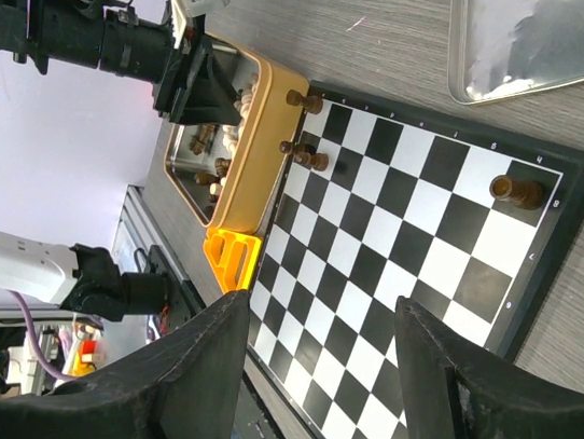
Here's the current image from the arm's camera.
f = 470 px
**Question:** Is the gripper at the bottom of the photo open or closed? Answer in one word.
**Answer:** Open

**Question:** If the end effector travels 20 cm straight along where it's pointed, does it stop short of the board seen at <408, 239>? Format: JSON
**Answer:** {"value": false}

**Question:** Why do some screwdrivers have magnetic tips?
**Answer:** The magnet holds a steel screw on the tip so it is less likely to drop while you position it.

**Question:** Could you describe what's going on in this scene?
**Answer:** A black and white checkered board lies on a grey wood-look table with a few brown chess pieces on it, seen between the dark fingers of a gripper. Next to it is a tan-sided container holding more light and dark pieces, with another robot arm's gripper reaching over it. There is also a small yellow-orange plastic item beside the board and a clear or metallic tray in the upper right corner.

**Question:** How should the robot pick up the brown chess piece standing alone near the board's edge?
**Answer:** Grip it gently around its sides and lift it straight up so it doesn't tip over.

